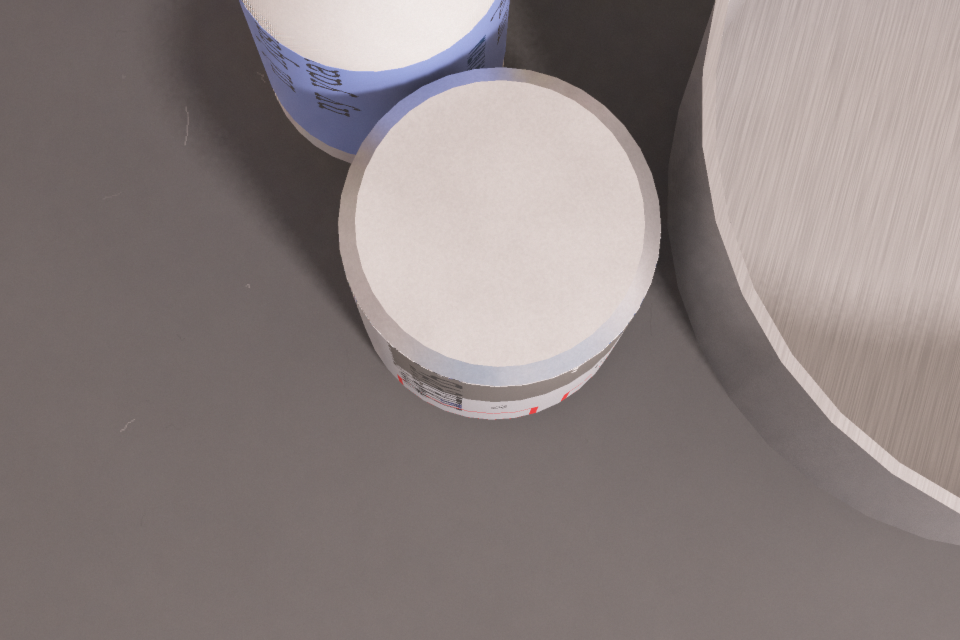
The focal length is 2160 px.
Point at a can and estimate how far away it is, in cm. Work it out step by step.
Location: (498, 239)
Edges: (356, 302), (651, 175)
Size in pixels = √((651 - 356)² + (302 - 175)²) = 321 px
True size ≈ 7.3 cm
Depth = focal length · true size / size in pixels = 2160 · 7.3 / 321 = 49.1 cm
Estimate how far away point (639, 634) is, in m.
0.590
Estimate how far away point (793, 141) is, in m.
0.603
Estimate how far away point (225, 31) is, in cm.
60.9
